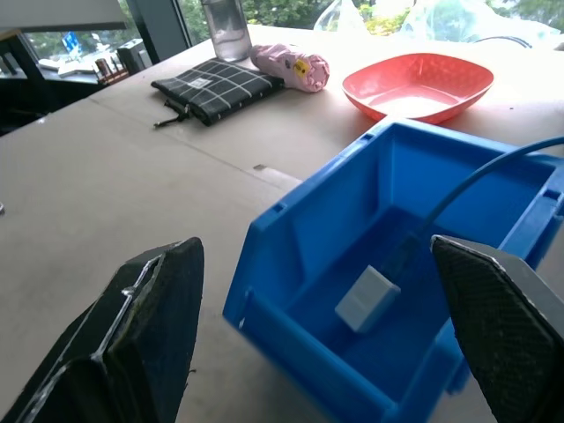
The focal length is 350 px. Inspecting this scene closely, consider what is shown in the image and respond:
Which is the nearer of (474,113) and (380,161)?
(380,161)

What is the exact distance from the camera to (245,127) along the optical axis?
47.9 centimetres

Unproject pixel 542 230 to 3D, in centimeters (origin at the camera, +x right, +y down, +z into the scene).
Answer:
(12.3, 0.9, 16.0)

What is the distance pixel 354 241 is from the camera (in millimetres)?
264

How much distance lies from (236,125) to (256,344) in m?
0.36

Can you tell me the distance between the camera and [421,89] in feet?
1.56

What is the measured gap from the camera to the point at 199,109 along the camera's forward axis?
19.84 inches

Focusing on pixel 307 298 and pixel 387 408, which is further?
pixel 307 298

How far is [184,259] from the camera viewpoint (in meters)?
0.08

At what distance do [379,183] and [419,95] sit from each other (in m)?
0.26

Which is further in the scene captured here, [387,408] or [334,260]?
[334,260]

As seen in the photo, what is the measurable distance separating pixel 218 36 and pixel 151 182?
1.235 feet

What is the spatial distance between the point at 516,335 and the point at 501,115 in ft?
1.34

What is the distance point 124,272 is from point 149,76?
0.76 metres

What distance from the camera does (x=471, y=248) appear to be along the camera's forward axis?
8.2 cm

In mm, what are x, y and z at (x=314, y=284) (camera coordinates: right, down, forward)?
(25, 50, 241)

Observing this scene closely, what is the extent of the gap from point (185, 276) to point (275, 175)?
11.69 inches

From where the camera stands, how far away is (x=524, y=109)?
0.39 metres

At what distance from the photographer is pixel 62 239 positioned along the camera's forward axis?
369 mm

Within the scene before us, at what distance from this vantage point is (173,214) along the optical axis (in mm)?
361

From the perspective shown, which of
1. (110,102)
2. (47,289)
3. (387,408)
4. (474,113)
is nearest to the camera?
(387,408)

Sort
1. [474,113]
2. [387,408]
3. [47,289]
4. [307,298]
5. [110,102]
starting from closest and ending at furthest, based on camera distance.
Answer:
1. [387,408]
2. [307,298]
3. [47,289]
4. [474,113]
5. [110,102]

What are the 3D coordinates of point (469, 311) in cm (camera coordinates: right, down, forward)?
(4.5, 2.3, 8.1)
